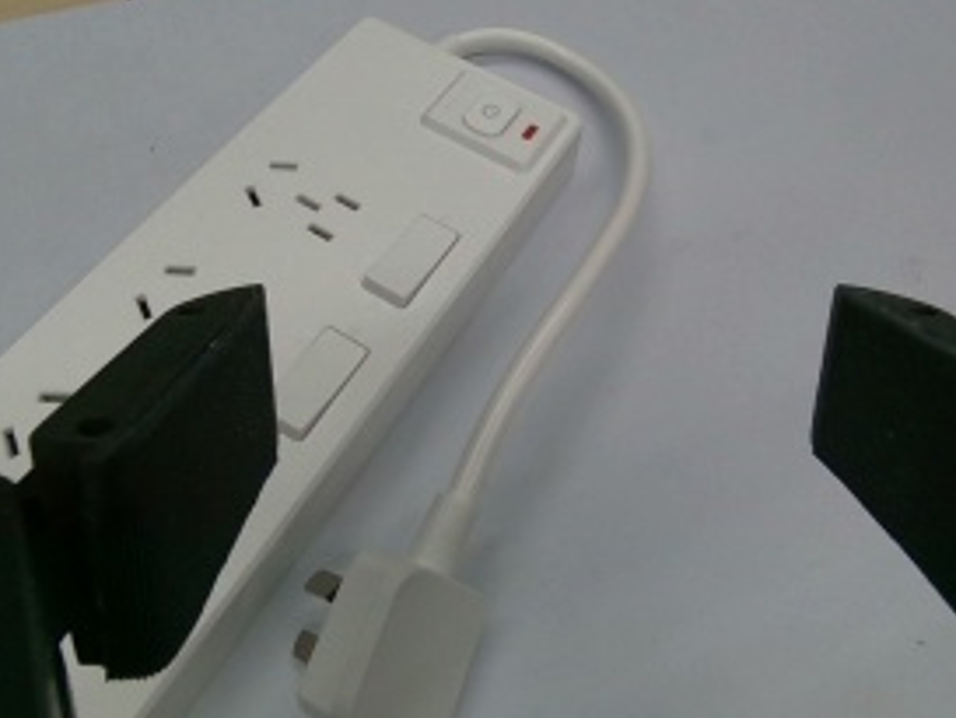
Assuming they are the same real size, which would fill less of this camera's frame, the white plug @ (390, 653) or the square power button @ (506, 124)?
The square power button
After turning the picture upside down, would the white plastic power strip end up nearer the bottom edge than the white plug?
Yes
